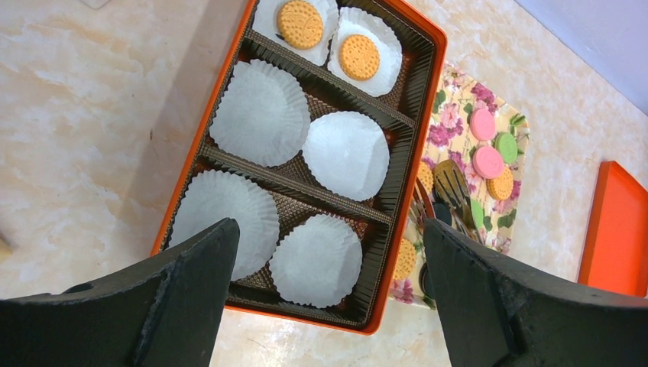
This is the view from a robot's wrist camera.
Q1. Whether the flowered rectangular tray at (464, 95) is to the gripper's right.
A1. yes

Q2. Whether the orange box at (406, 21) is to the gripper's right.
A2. yes

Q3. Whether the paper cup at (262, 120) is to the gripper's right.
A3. no

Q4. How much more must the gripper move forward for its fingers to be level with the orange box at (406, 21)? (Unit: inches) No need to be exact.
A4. 11 inches

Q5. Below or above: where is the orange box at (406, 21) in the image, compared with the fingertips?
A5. above

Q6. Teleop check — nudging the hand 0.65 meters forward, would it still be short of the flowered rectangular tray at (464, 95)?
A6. no

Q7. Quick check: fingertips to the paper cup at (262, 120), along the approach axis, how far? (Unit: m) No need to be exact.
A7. 0.17 meters

